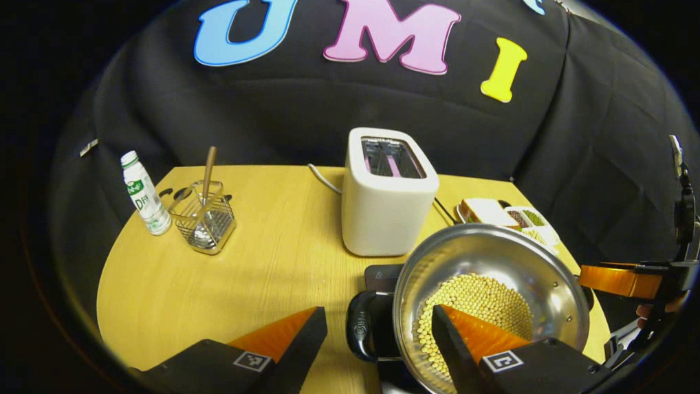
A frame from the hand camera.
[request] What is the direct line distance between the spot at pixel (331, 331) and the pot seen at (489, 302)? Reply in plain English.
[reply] About 21.9 centimeters, straight-line.
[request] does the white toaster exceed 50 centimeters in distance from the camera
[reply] No
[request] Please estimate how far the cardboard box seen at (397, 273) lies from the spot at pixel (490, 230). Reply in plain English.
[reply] I'd need a view that shows the cardboard box, and this one doesn't.
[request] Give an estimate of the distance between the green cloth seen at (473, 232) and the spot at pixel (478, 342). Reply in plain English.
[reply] The camera can't see the green cloth from here.
